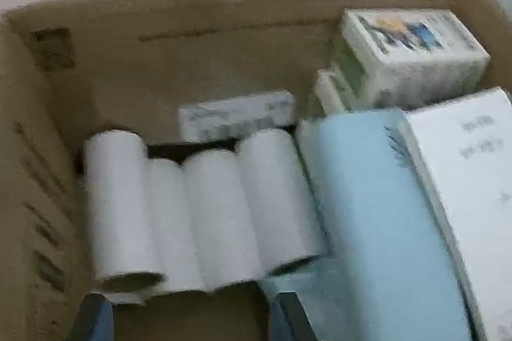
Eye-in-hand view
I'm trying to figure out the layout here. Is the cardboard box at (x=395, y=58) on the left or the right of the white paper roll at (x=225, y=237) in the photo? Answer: Right.
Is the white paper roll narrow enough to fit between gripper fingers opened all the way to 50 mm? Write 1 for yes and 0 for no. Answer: 1
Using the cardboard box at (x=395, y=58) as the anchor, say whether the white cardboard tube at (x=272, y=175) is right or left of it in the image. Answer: Left.
